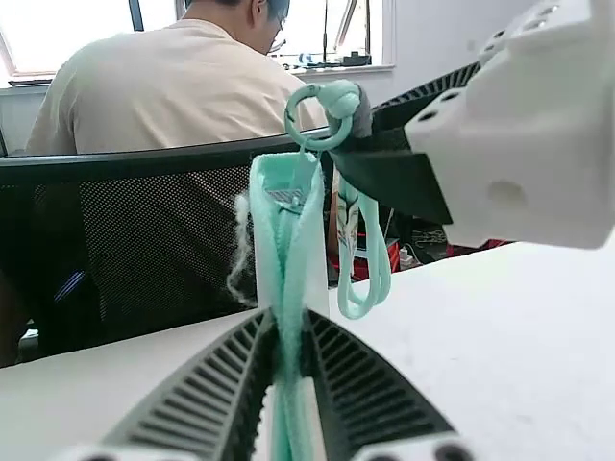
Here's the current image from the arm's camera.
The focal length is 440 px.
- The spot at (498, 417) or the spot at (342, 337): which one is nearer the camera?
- the spot at (342, 337)
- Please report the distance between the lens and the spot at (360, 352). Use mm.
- 108 millimeters
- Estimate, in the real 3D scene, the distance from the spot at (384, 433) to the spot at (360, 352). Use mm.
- 23 millimeters
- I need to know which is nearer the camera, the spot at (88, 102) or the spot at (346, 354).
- the spot at (346, 354)
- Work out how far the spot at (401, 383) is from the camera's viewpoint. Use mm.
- 98 millimeters
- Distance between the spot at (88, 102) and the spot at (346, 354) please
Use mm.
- 564 millimeters
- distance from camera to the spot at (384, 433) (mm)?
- 88 millimeters
